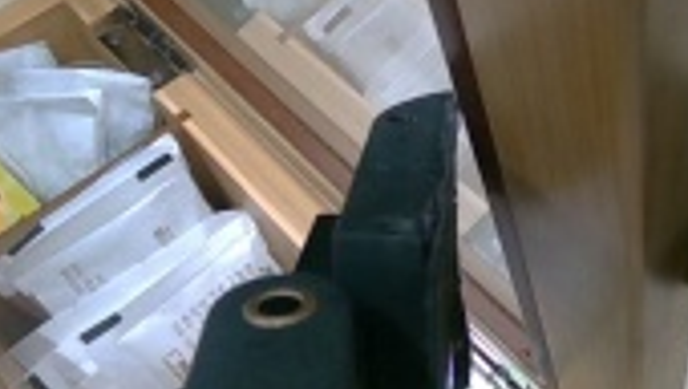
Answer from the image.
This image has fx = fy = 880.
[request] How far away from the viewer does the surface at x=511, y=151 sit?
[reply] Somewhere near 8.9 cm.
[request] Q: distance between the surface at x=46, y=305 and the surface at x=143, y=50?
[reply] Looks like 7.6 cm.
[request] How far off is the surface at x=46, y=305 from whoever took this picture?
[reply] Estimated at 24.2 cm.
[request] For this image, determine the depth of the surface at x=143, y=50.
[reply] 26.6 cm or so.
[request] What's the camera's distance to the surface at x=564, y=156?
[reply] Around 8.0 cm.
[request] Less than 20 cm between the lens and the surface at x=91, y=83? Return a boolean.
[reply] False
